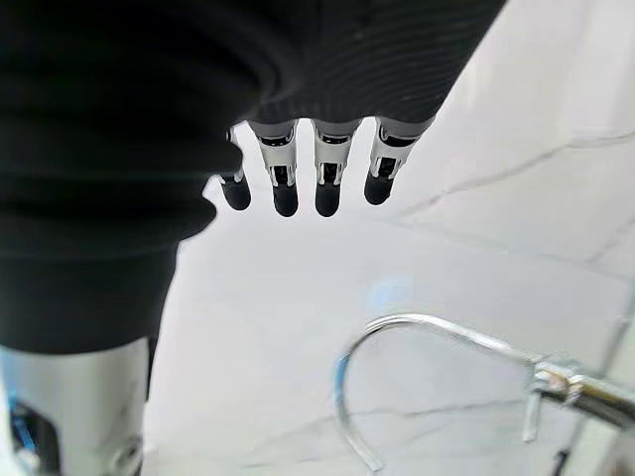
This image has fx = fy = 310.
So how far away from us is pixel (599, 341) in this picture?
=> ~16.4 in.
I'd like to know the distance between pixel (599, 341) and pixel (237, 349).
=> ~22.7 in.
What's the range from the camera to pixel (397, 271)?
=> ~20.2 in.
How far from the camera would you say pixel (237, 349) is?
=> ~24.7 in.
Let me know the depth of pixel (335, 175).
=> ~6.2 in.
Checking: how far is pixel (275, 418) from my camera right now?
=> ~23.3 in.
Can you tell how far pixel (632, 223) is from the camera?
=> ~15.9 in.
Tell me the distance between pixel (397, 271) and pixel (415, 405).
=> ~8.4 in.
